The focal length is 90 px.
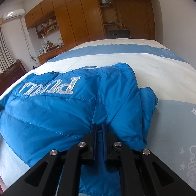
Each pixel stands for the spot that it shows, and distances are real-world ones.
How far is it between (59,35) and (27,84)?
322.6 centimetres

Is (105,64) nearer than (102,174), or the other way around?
(102,174)

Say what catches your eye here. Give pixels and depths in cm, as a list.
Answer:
- bed (167, 78): 21.2 cm

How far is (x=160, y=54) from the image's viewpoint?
0.395 meters

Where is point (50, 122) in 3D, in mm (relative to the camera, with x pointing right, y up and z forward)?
(-64, -32, 111)

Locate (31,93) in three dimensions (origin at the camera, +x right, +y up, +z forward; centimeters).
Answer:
(-15.1, 1.3, 17.3)

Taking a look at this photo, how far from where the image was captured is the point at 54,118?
4.54 inches

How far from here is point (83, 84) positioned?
0.160m

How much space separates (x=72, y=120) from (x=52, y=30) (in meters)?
3.379

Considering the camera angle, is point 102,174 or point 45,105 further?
point 45,105

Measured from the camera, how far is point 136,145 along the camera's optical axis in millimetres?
83

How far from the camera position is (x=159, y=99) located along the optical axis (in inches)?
6.35

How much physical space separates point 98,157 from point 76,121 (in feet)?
0.177

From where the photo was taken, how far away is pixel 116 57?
1.289 feet

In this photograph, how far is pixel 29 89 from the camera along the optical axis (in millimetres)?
190

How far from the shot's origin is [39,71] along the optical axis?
1.643ft

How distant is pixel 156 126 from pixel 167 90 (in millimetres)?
114

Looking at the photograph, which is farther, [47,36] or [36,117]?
[47,36]
